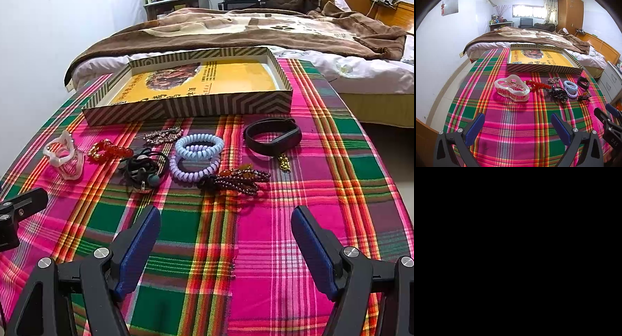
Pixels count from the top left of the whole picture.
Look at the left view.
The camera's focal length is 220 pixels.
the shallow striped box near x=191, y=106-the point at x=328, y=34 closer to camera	shallow striped box near x=191, y=106
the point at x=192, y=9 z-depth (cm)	161.1
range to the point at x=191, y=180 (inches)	8.3
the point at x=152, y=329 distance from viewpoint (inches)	4.7
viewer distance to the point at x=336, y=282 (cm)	6.0
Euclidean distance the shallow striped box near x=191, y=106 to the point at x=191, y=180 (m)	0.119
